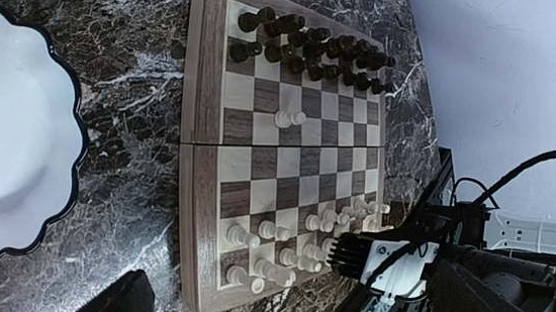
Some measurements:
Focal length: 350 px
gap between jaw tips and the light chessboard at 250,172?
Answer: My estimate: 20 centimetres.
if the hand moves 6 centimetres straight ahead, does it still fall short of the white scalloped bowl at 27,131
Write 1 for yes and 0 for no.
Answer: 1
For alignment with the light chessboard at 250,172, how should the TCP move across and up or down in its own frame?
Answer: Move 3 centimetres to the left and 8 centimetres down.
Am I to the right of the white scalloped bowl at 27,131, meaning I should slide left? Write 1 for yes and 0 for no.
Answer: 1
